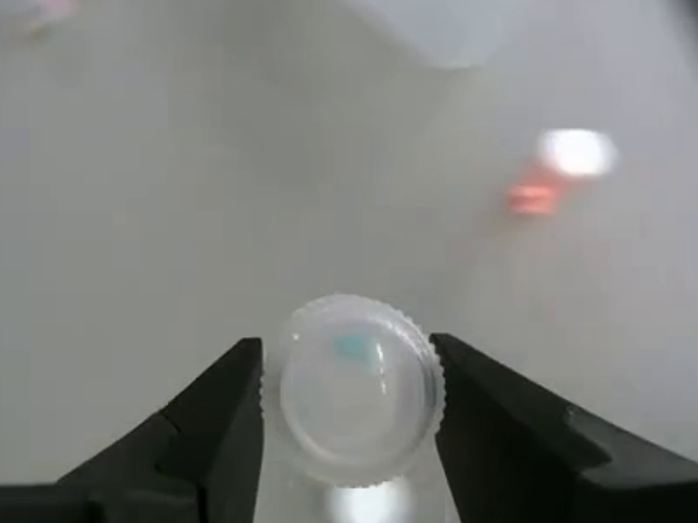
> What distance separates the ribbed white cap at x=354, y=388 from the camera?
95 mm
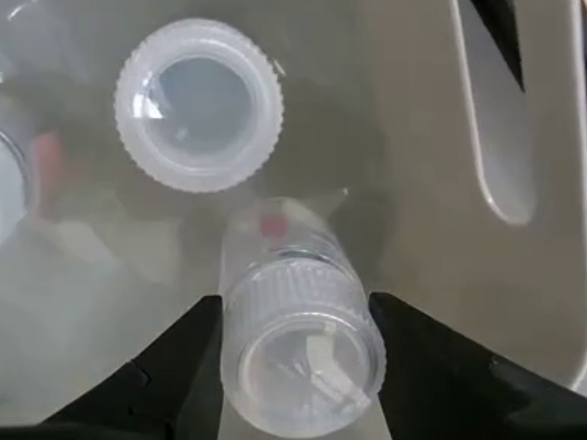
> What distance separates the white cap at x=299, y=353 from the camera?
90 mm
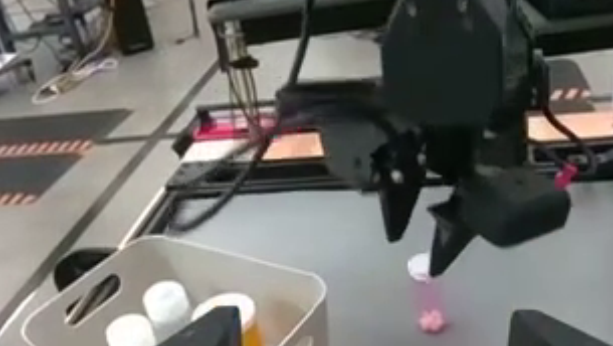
> What distance separates pixel x=523, y=163 from the camera?
683 mm
